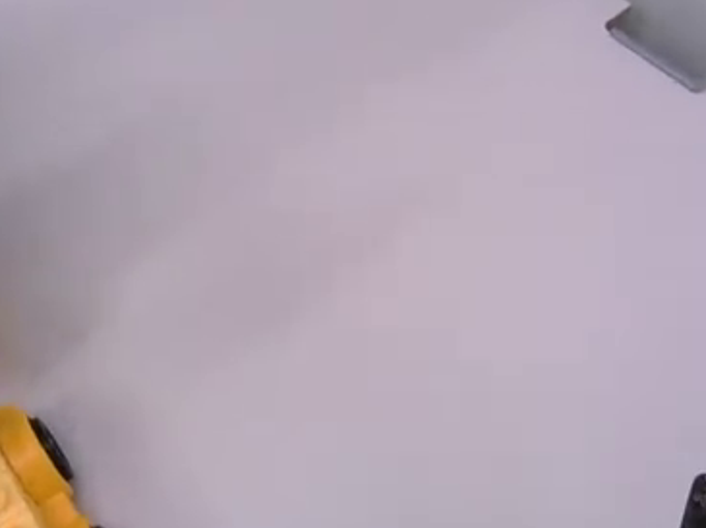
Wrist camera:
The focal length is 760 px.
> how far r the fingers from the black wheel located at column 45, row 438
8.2 inches from the fingertips.
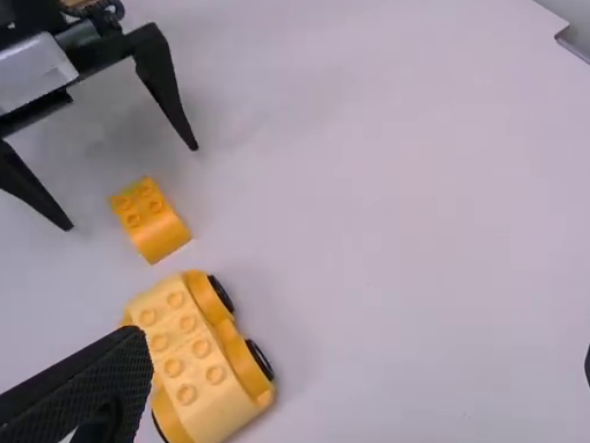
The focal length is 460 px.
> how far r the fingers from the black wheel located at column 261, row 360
7.2 inches from the fingertips.
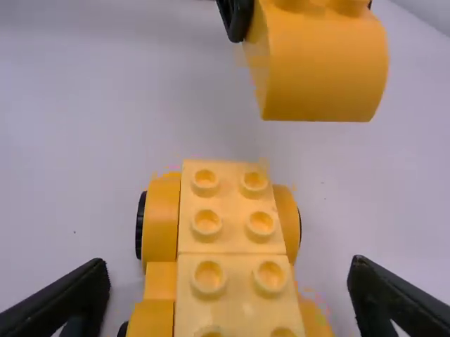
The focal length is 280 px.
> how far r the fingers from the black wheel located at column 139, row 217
1.4 inches from the fingertips.
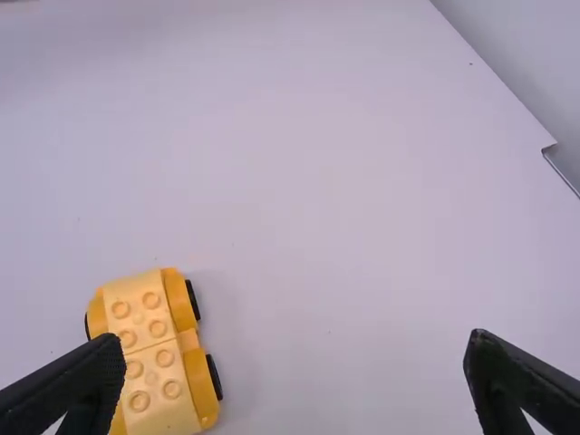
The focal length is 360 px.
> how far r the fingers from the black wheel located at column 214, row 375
5.1 inches from the fingertips.
